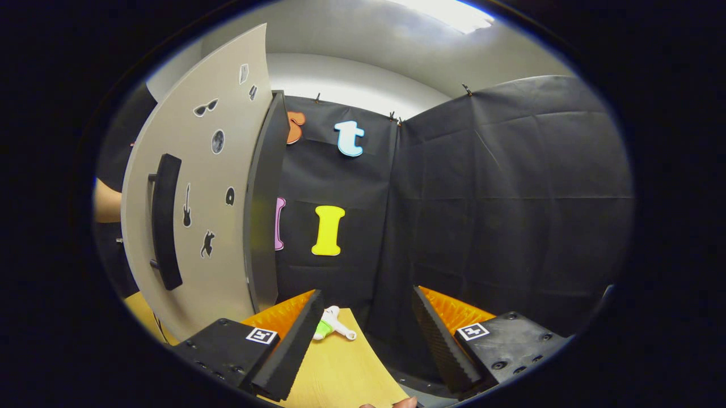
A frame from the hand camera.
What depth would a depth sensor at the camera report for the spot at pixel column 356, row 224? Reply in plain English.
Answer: Its depth is about 1.085 metres.
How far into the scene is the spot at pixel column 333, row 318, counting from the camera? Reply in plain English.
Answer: 0.598 metres.
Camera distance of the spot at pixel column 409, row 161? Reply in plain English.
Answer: Roughly 1.065 metres.
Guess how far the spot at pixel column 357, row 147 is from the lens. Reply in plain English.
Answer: Roughly 1.077 metres.
